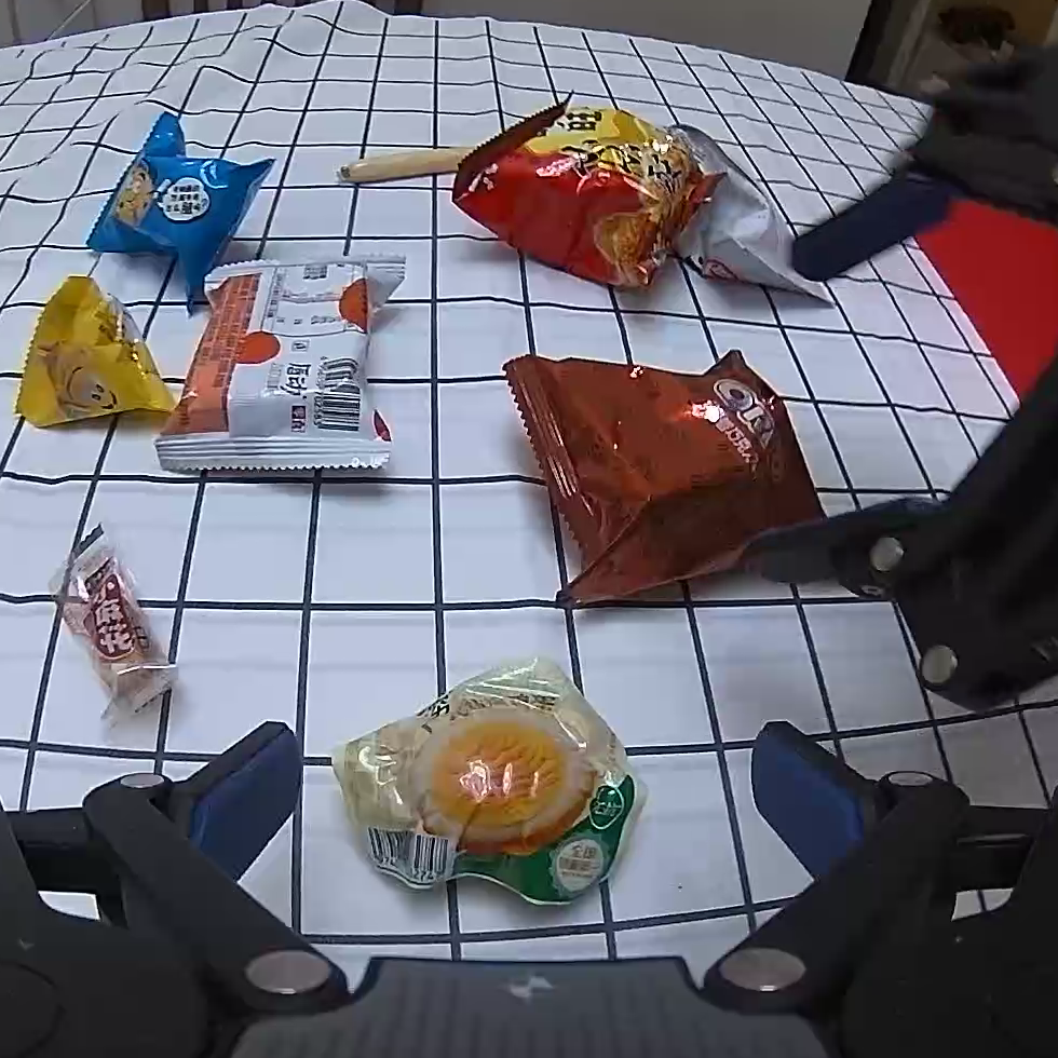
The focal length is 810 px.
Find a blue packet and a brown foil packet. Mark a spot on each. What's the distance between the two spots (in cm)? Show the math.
Blue packet: at (172, 203), depth ≈ 28.1 cm
Brown foil packet: at (664, 471), depth ≈ 22.8 cm
Gap in the image plane ≈ 21.4 cm
Depth gap = 28.1 - 22.8 = 5.3 cm
Total distance = √(gap in the image plane² + depth gap²) = √(21.4² + 5.3²) = 22.0 cm
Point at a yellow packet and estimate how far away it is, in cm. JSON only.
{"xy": [89, 358], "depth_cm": 23.7}
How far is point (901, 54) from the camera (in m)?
2.521
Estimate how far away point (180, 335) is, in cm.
29.3
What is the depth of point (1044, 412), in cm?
12.4
